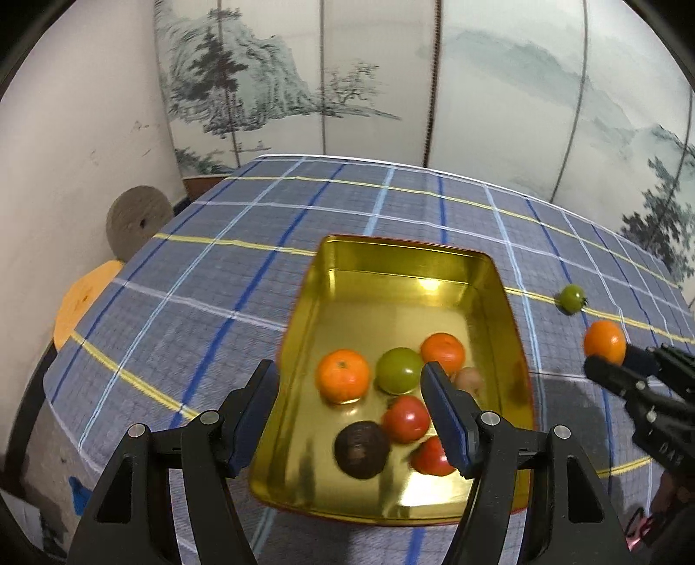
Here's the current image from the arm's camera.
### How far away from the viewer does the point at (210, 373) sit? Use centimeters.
Around 20.9 centimeters.

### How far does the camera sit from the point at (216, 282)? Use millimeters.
Roughly 287 millimeters.

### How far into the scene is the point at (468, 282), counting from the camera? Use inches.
The depth is 11.0 inches.

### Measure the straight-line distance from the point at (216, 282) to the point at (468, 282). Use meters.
The distance is about 0.290 meters.

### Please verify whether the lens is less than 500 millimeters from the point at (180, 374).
Yep.

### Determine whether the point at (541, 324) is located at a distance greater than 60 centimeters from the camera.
Nope.

